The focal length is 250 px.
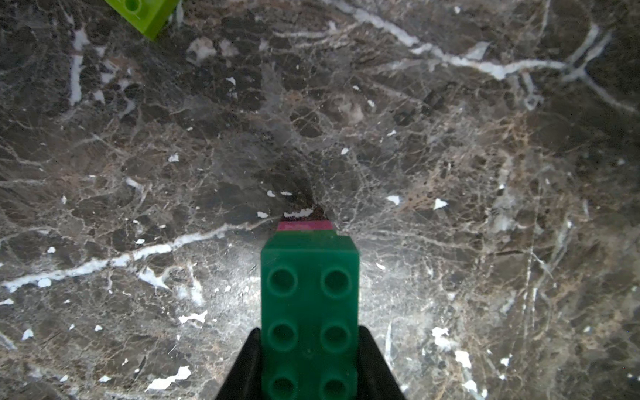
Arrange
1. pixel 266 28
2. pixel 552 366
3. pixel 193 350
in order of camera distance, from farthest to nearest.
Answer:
pixel 552 366 > pixel 193 350 > pixel 266 28

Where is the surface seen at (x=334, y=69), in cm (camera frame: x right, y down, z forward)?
(0.8, -7.0, 14.2)

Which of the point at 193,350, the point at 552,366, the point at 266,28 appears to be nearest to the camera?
the point at 266,28

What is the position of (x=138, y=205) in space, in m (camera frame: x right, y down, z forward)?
(-0.110, 0.003, 0.142)

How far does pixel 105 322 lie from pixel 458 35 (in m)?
0.269

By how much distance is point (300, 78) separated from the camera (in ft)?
0.462

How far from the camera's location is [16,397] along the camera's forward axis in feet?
0.497

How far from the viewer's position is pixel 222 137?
5.57 inches

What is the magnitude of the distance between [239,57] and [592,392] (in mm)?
307

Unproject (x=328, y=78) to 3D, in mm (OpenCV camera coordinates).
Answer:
(4, -65, 142)

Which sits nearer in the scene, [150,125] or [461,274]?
[150,125]

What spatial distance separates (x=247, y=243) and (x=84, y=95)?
0.401ft

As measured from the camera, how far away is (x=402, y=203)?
156 millimetres

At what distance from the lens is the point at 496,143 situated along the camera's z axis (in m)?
0.156

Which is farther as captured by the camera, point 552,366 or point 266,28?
point 552,366

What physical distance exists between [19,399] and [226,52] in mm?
250

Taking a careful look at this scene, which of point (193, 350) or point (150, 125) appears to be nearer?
point (150, 125)

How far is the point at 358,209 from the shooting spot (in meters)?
0.154

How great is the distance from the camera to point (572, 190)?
0.164 metres

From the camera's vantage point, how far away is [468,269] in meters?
0.165

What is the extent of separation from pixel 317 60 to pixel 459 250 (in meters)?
0.138

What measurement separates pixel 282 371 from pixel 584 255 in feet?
0.665

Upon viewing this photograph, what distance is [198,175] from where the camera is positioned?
143mm
